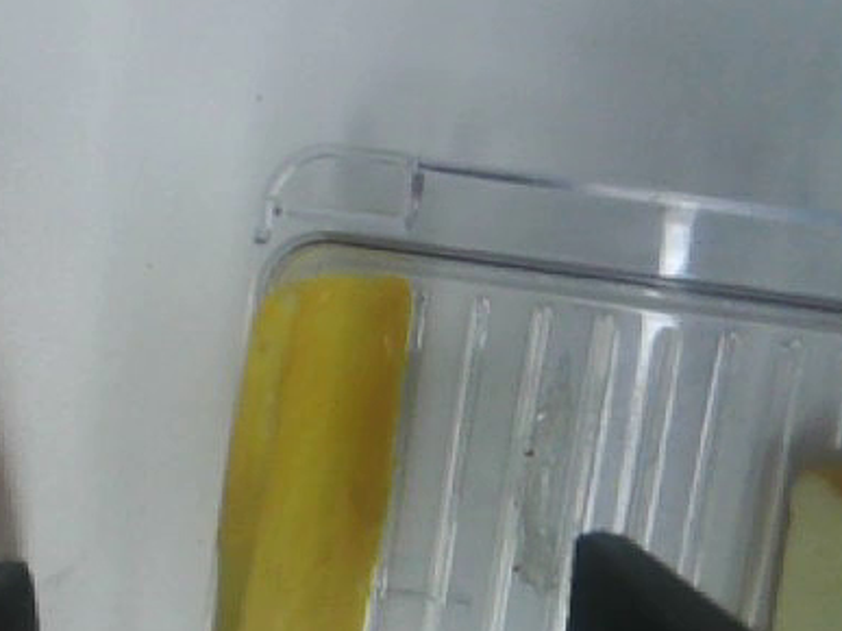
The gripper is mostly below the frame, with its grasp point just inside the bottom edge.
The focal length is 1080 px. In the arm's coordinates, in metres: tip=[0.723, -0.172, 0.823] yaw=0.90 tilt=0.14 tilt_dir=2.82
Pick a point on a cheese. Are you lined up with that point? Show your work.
Cheese: at (305, 492)
Spot straight below the gripper: (294, 435)
Error right in the image: about 0.002 m
Error up in the image: about -0.010 m
Image right, in the arm's axes = (cos(yaw), sin(yaw)) = (cos(0.90), sin(0.90)) = (0.622, 0.783)
Image up, in the arm's axes = (-sin(yaw), cos(yaw)) = (-0.783, 0.622)
Move = error right * image right + error up * image up = 0.002 * (0.622, 0.783) + (-0.010) * (-0.783, 0.622) = (0.009, -0.005) m
New position = tip + move = (0.723, -0.172) + (0.009, -0.005) = (0.732, -0.177) m
Distance to move = sqrt(0.009^2 + (-0.005)^2) = 0.010 m
Lined up (within 0.02 m)? 0.010 < 0.02, so yes
